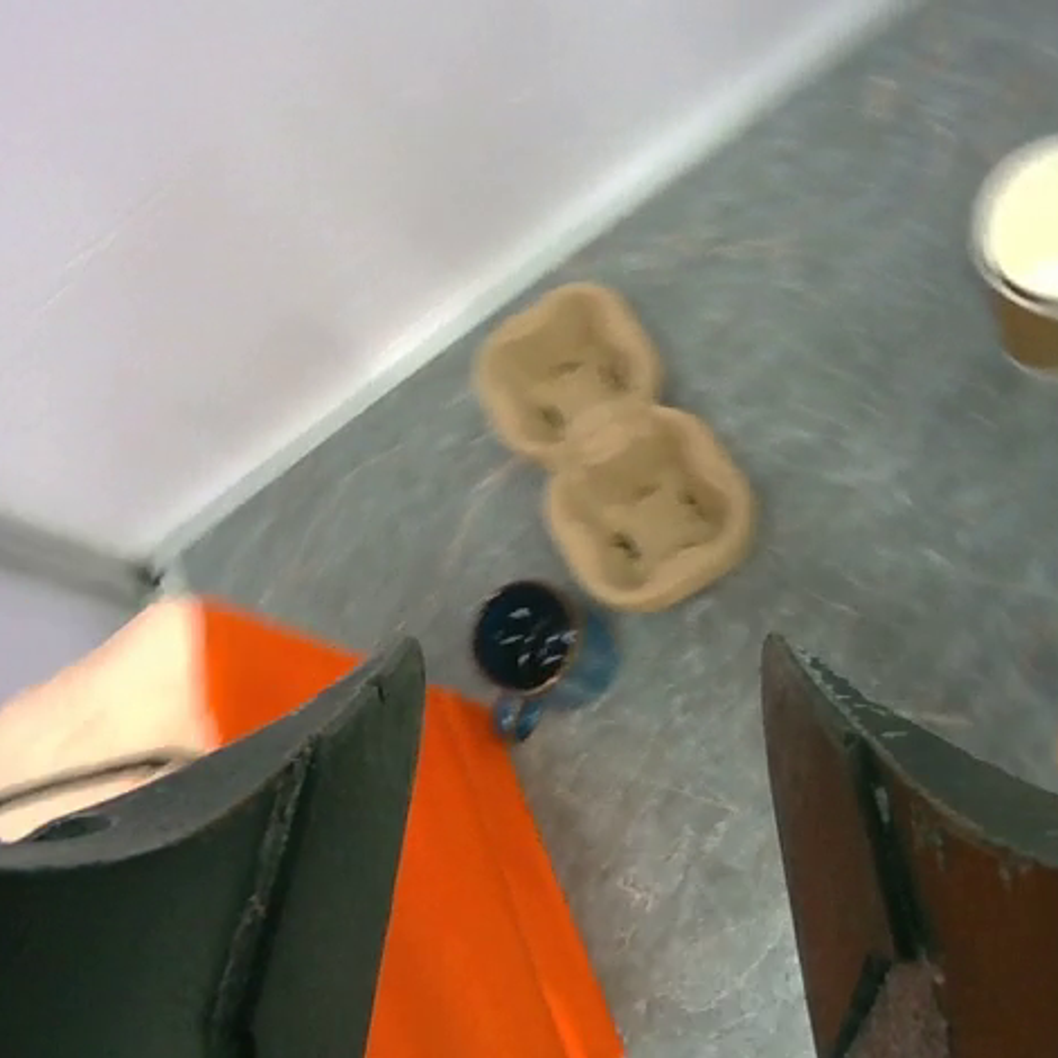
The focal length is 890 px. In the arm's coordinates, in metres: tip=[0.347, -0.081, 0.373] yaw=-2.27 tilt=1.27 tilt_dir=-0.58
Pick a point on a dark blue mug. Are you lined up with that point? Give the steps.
Dark blue mug: at (545, 647)
Where the gripper would land if lowered vertically: (841, 811)
Error right in the picture ≈ -0.142 m
Error up in the picture ≈ 0.086 m
Picture right, in the arm's axes = (cos(yaw), sin(yaw)) = (cos(-2.27), sin(-2.27)) = (-0.644, -0.765)
Picture up, in the arm's axes = (-sin(yaw), cos(yaw)) = (0.765, -0.644)
Move = error right × picture right + error up × picture up = -0.142 × (-0.644, -0.765) + 0.086 × (0.765, -0.644) = (0.157, 0.053) m
Target = tip + move = (0.347, -0.081) + (0.157, 0.053) = (0.504, -0.028) m
Length of the move = √(0.157² + 0.053²) = 0.166 m
Lined up (within 0.02 m)? 0.166 ≥ 0.02, so no
